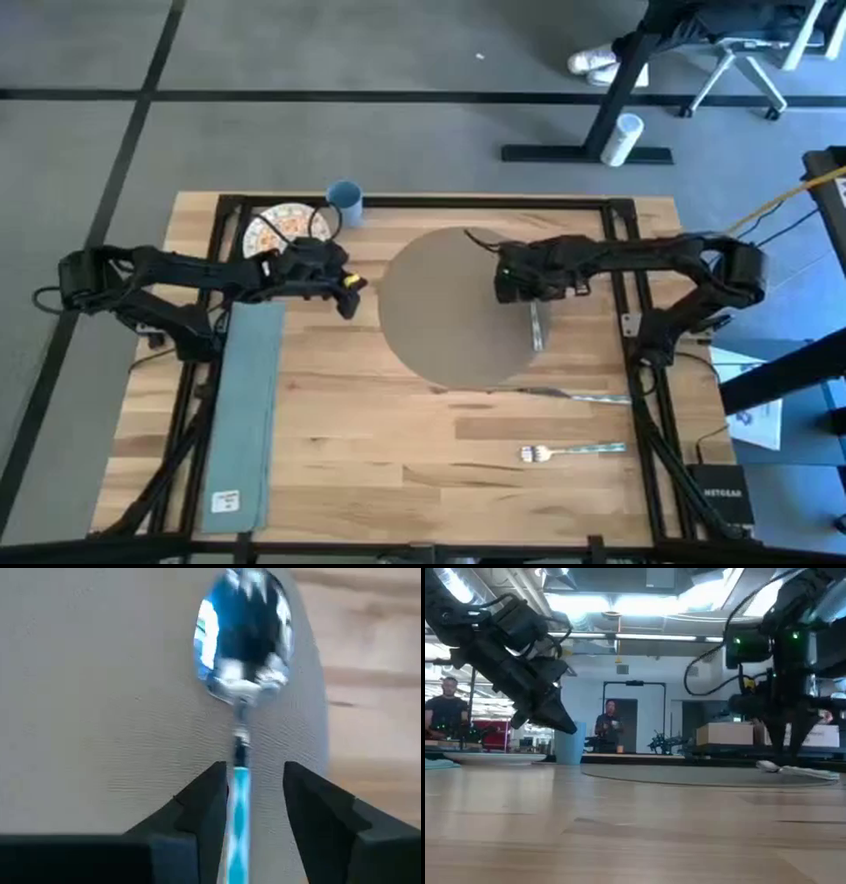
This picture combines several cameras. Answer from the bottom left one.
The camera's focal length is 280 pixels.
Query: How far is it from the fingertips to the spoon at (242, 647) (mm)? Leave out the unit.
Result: 57
